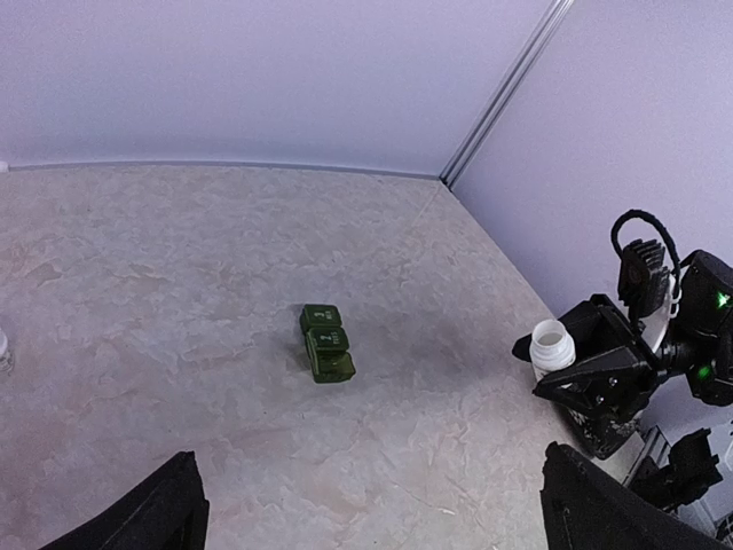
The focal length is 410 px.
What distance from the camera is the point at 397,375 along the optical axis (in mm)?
453

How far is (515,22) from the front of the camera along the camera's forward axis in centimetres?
67.3

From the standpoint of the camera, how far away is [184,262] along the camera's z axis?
42.7 cm

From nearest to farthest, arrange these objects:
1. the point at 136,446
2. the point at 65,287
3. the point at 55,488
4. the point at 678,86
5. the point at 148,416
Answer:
the point at 55,488 < the point at 136,446 < the point at 148,416 < the point at 65,287 < the point at 678,86

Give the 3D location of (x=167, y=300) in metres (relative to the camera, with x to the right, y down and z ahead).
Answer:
(-0.206, 0.026, 0.383)

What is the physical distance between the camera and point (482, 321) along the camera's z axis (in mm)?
598

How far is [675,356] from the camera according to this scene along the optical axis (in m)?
0.28

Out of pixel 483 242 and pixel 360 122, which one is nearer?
pixel 360 122

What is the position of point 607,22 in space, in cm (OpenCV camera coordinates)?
(48.5, -51.1, 60.4)

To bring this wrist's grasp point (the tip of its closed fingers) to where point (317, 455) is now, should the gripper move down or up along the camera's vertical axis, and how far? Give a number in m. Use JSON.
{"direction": "down", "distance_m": 0.114}

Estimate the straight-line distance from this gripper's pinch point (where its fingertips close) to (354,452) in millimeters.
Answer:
293

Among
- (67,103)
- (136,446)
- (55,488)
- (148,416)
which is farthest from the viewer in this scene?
(67,103)

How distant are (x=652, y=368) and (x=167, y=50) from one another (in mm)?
637

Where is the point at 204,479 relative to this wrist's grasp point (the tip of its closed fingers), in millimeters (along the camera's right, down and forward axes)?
(-134, 115, 188)

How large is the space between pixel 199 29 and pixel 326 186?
0.33 metres

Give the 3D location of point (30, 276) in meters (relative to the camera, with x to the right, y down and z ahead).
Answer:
(-0.347, 0.001, 0.315)

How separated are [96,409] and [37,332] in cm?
10.0

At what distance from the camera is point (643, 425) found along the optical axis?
0.65 m

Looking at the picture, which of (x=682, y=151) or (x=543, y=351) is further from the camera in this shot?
(x=682, y=151)

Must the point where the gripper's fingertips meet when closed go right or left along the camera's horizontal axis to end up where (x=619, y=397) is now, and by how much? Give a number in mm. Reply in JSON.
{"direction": "right", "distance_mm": 195}

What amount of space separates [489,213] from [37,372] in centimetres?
88.8

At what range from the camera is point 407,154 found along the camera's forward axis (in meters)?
0.84

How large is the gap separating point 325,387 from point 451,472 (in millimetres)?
162

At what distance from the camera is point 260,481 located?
11.96 inches

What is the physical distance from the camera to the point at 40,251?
0.34m

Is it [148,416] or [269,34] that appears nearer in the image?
[148,416]

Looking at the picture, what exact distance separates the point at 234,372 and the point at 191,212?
0.23 m
